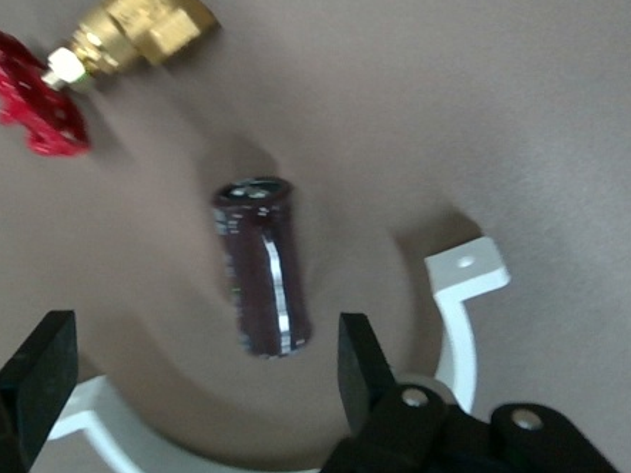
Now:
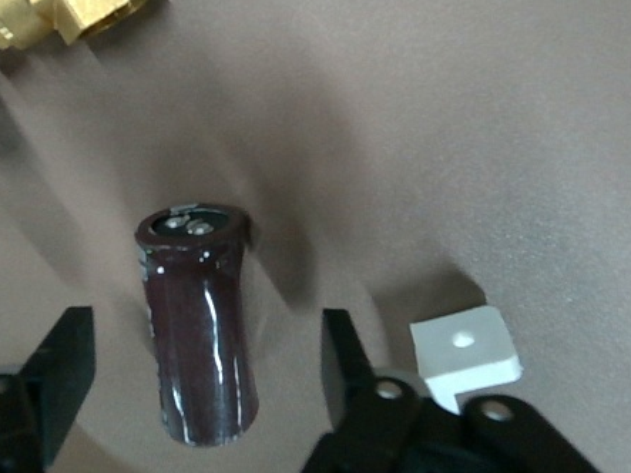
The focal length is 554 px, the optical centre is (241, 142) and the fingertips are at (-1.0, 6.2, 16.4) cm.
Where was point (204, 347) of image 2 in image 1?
[270, 282]
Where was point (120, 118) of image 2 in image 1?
[189, 117]
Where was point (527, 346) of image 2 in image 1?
[517, 266]
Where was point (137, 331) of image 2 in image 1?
[214, 274]
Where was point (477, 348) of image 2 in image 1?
[476, 265]
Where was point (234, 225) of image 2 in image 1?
[284, 190]
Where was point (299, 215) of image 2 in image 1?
[331, 180]
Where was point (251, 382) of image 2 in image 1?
[306, 308]
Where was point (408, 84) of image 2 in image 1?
[406, 71]
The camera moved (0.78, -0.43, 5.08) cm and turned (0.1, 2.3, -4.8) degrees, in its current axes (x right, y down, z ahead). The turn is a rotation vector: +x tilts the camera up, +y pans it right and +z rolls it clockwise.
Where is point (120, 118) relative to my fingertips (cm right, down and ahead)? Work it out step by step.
In image 1: (189, 117)
Lens distortion: small
Corrected for the turn = (189, 117) rotated by (-0.1, -2.3, 4.8) degrees = (169, 113)
Parallax in x = 169 - 120 = 49 px
Pixels from centre = 169 - 241 = -72 px
Depth = (focal length · move right - pixels from centre · move ahead) / parallax = (554 · 0.78 - (-72) · 5.08) / 49 = (432.12 - (-365.76)) / 49 = 797.88 / 49 = 16.3 cm
Right of the camera = (x - centre x) · depth / focal length = (120 - 241) · 16.3 / 554 = -3.6 cm
Down from the camera = (y - centre y) · depth / focal length = (118 - 142) · 16.3 / 554 = -0.7 cm
Offset = (right, down, depth) - fingertips = (-3.6, -0.7, 16.3) - (-1.0, 6.2, 16.4) = (-2.6, -6.9, -0.1) cm
Between the fingers? no
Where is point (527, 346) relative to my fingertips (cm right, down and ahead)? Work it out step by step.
In image 1: (517, 266)
Lens distortion: small
Corrected for the turn = (517, 266) rotated by (-0.1, -2.3, 4.8) degrees = (479, 286)
Parallax in y = 286 - 346 = -60 px
Pixels from centre = 286 - 142 = 144 px
Depth = (focal length · move down - pixels from centre · move ahead) / parallax = (554 · (-0.43) - 144 · 5.08) / (-60) = (-238.22 - 731.52) / (-60) = -969.74 / (-60) = 16.2 cm
Right of the camera = (x - centre x) · depth / focal length = (527 - 241) · 16.2 / 554 = 8.4 cm
Down from the camera = (y - centre y) · depth / focal length = (346 - 142) · 16.2 / 554 = 6.0 cm
Offset = (right, down, depth) - fingertips = (8.4, 6.0, 16.2) - (-1.0, 6.2, 16.4) = (9.4, -0.2, -0.2) cm
Between the fingers? no
